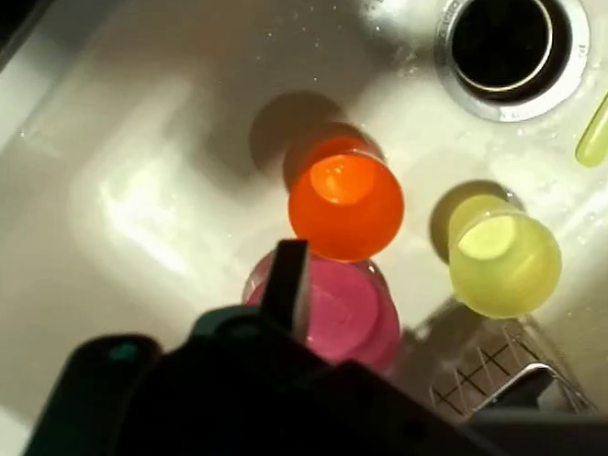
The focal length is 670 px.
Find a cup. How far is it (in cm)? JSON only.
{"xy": [502, 247], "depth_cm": 49.8}
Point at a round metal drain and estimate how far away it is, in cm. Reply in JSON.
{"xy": [515, 31], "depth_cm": 49.3}
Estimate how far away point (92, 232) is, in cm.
53.6
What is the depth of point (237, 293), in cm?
56.5
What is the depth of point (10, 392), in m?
0.403
